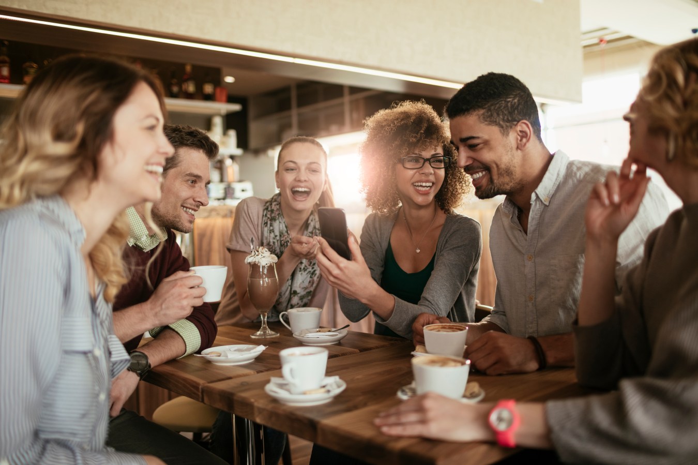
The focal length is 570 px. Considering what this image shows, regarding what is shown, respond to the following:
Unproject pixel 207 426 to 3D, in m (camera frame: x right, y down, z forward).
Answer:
(-0.50, 0.69, 2.03)

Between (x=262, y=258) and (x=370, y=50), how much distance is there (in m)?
1.58

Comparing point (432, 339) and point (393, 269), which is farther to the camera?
point (393, 269)

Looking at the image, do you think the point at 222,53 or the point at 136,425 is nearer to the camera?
the point at 136,425

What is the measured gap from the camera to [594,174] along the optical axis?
1.65 meters

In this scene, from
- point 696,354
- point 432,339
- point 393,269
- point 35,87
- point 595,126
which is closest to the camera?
point 696,354

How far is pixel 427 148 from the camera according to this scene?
221 cm

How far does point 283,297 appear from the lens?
7.67ft

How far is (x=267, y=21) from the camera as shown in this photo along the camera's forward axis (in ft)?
8.54

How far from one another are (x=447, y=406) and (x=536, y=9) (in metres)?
3.41

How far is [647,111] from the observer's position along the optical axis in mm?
1018

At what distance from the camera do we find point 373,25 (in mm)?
2963

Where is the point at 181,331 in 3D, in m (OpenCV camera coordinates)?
(-0.47, 0.28, 1.60)

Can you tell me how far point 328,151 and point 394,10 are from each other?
17.0 feet

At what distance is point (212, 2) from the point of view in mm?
2453

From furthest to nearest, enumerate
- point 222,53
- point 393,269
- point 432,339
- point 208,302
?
1. point 222,53
2. point 393,269
3. point 208,302
4. point 432,339

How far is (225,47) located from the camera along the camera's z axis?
2.54 m

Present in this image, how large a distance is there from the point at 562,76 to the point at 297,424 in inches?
140

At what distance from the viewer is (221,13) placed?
2475 millimetres

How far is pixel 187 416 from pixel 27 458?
1.17 metres

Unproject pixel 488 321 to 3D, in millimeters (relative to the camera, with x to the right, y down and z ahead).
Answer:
(448, 286, 1831)

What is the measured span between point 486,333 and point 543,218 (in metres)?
0.50

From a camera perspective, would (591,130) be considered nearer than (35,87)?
No
